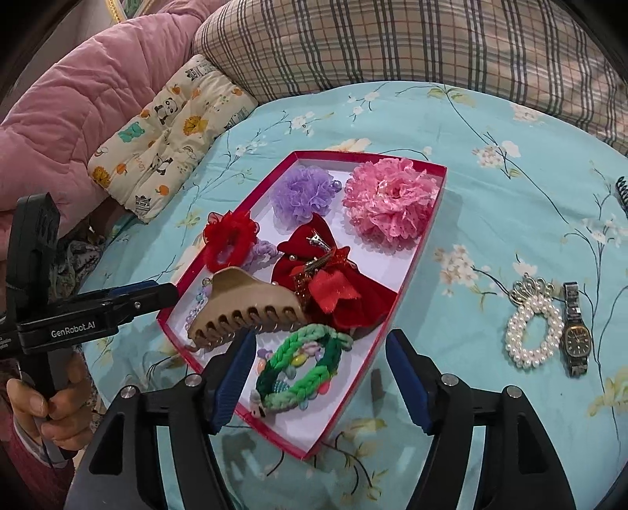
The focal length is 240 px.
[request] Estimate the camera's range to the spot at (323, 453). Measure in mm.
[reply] 130 millimeters
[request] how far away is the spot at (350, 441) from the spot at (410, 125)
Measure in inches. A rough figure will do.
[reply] 15 inches
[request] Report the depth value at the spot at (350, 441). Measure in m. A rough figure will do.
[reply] 0.13 meters
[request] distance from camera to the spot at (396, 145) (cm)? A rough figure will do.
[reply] 28 centimeters
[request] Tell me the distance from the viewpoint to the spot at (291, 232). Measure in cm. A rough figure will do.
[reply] 26 centimeters
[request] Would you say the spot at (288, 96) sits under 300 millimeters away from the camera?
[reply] no
